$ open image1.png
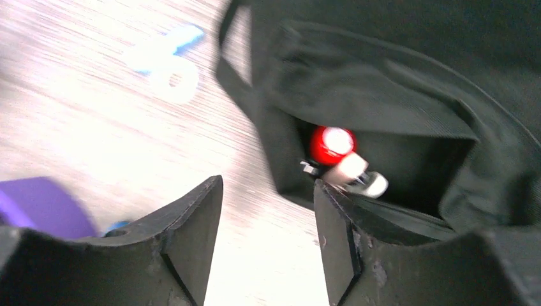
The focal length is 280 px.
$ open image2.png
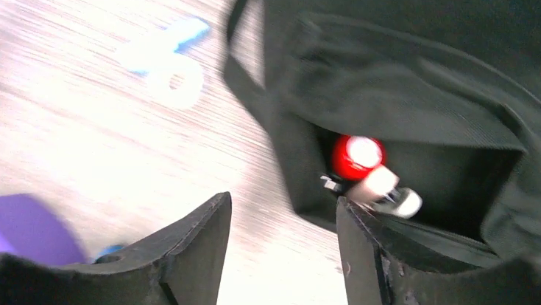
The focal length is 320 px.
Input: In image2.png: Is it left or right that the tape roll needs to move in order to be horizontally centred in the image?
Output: right
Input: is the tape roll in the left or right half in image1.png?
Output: left
